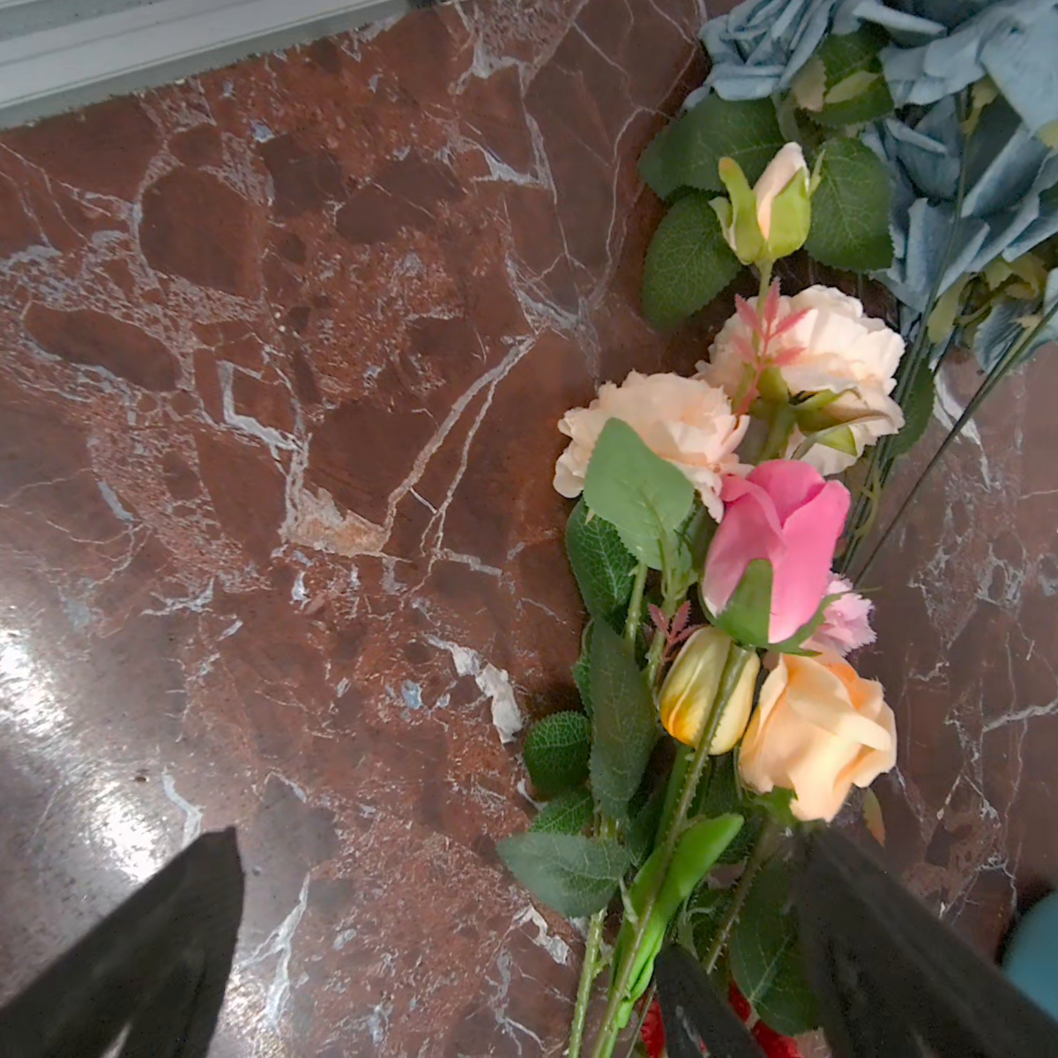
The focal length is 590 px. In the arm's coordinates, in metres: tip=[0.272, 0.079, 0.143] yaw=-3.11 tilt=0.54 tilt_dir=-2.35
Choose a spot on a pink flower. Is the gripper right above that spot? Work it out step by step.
Pink flower: at (782, 523)
Going straight down, the gripper lands at: (373, 636)
Offset right in the image: about 0.111 m
Offset up in the image: about 0.042 m
Image right, in the arm's axes = (cos(yaw), sin(yaw)) = (cos(-3.11), sin(-3.11)) = (-1.000, -0.032)
Image up, in the arm's axes = (-sin(yaw), cos(yaw)) = (0.032, -1.000)
Move = offset right * image right + offset up * image up = 0.111 * (-1.000, -0.032) + 0.042 * (0.032, -1.000) = (-0.110, -0.046) m
Goal = tip + move = (0.272, 0.079) + (-0.110, -0.046) = (0.162, 0.033) m
Length of the move = sqrt((-0.110)^2 + (-0.046)^2) = 0.119 m
Lined up (within 0.02 m)? 0.119 >= 0.02, so no
